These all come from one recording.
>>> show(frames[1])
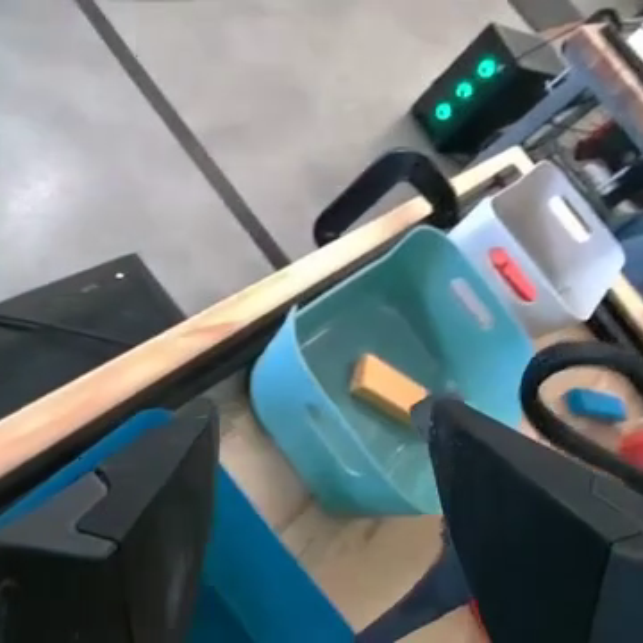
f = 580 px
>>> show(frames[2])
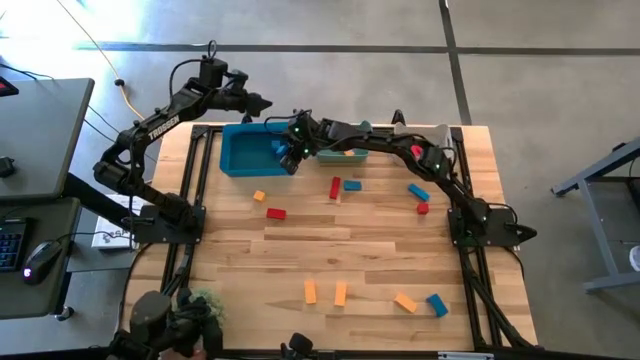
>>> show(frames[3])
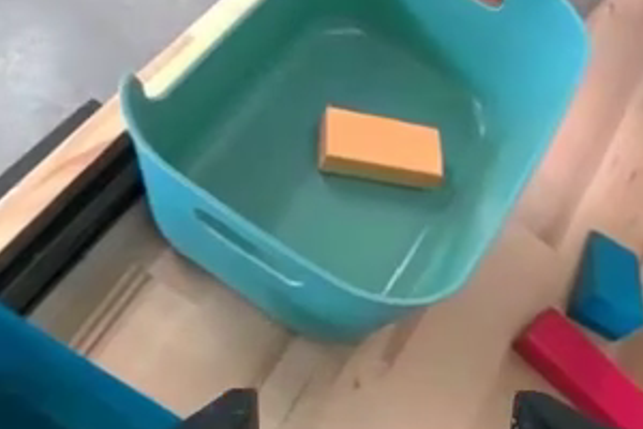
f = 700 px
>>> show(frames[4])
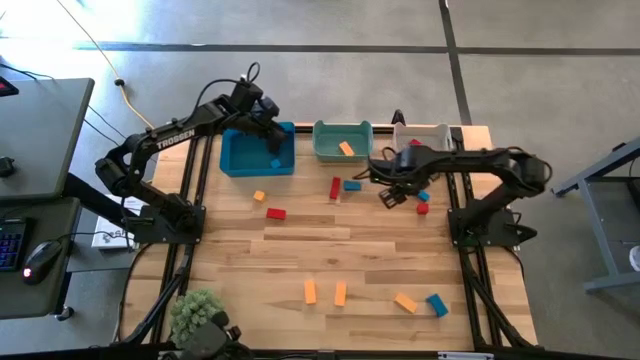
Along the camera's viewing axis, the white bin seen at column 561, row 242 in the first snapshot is 0.643 m out.
